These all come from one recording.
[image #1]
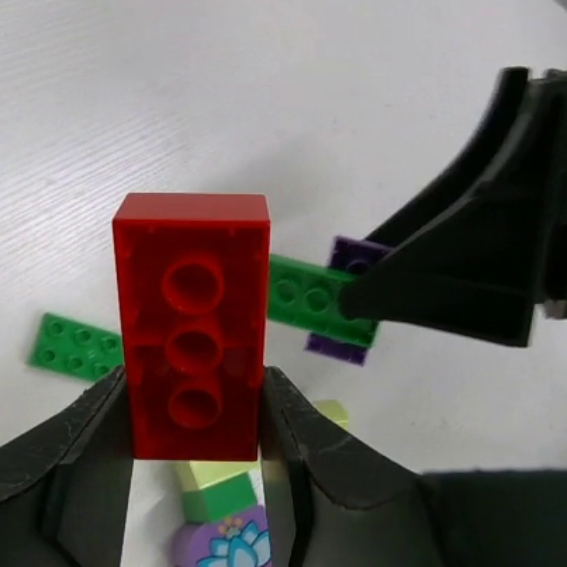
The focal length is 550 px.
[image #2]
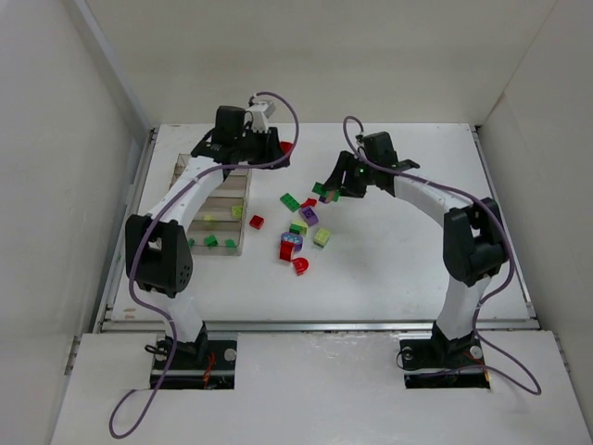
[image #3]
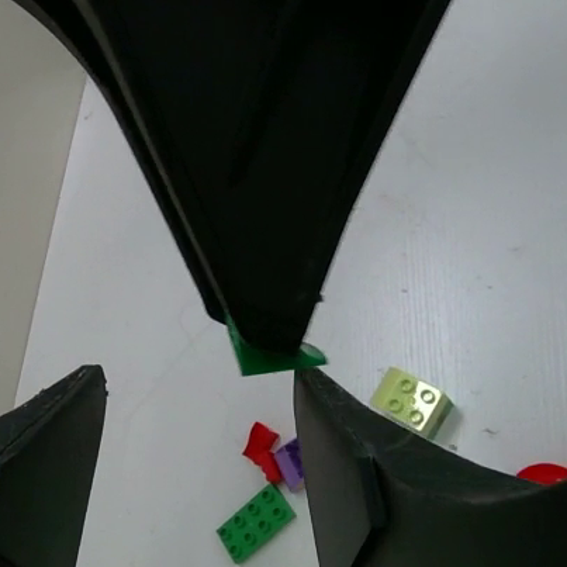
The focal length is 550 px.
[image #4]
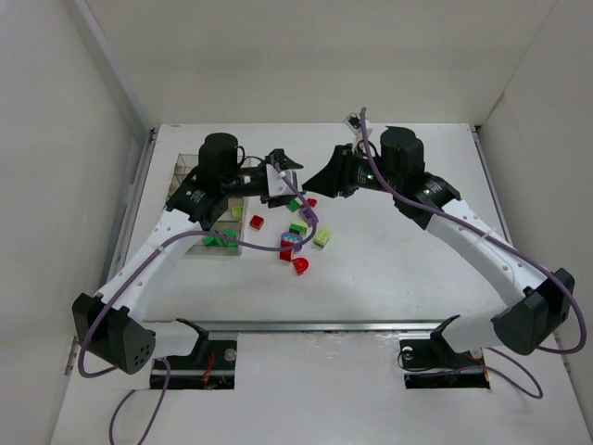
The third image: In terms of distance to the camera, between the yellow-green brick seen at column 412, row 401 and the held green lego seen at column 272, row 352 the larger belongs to the yellow-green brick.
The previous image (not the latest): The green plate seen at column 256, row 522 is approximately 34 millimetres in width.
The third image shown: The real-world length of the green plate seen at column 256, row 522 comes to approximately 64 millimetres.
